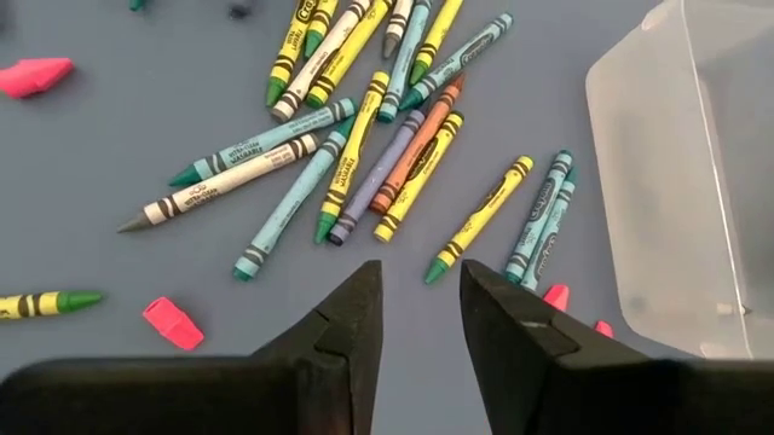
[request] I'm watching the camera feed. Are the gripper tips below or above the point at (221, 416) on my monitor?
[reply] Above
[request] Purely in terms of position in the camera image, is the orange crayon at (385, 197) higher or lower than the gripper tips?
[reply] Higher
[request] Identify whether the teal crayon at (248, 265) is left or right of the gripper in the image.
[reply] Left
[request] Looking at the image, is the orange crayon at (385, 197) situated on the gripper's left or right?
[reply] Left
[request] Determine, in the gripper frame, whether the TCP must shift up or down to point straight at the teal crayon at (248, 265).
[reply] Down
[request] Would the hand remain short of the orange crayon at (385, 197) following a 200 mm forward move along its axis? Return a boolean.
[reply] False
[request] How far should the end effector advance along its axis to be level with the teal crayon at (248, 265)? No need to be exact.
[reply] 55 mm
